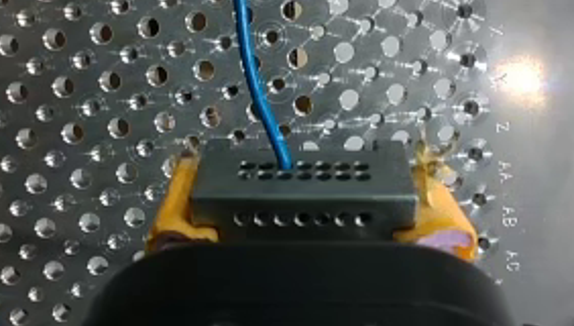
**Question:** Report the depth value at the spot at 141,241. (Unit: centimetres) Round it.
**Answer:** It's 29 centimetres away.

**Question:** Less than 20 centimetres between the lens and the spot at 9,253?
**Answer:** no

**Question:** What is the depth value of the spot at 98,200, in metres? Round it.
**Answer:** Approximately 0.29 metres.

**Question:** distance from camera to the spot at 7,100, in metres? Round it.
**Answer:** Its depth is about 0.27 metres.

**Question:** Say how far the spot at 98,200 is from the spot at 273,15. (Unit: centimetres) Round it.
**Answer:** Just about 12 centimetres.

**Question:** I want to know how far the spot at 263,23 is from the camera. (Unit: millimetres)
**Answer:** Looks like 271 millimetres.

